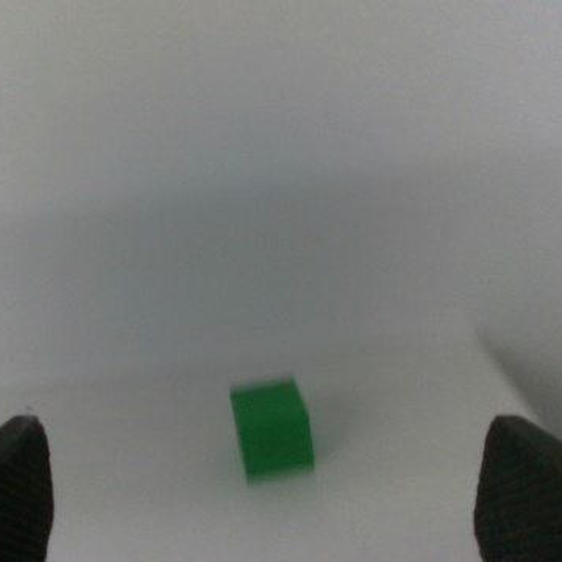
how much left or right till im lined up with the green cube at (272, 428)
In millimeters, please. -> The off-center distance of the green cube at (272, 428) from the gripper centerline is 22 mm to the right.
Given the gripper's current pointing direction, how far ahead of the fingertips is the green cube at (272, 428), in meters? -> The along-axis distance from the fingertips to the green cube at (272, 428) works out to 0.311 m.
